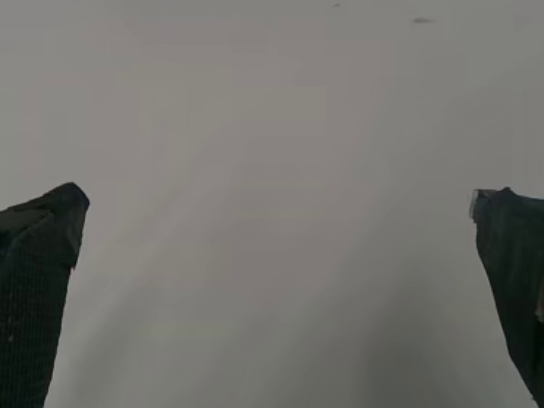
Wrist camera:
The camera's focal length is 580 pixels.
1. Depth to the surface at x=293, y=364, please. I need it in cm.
It's about 14.7 centimeters away.
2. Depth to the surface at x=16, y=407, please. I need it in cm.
It's about 7.3 centimeters away.
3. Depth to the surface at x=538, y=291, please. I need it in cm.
It's about 8.2 centimeters away.
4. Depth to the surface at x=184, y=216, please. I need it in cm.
It's about 17.9 centimeters away.
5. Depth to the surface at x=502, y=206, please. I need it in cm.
It's about 9.2 centimeters away.
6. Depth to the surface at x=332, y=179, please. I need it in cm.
It's about 18.1 centimeters away.
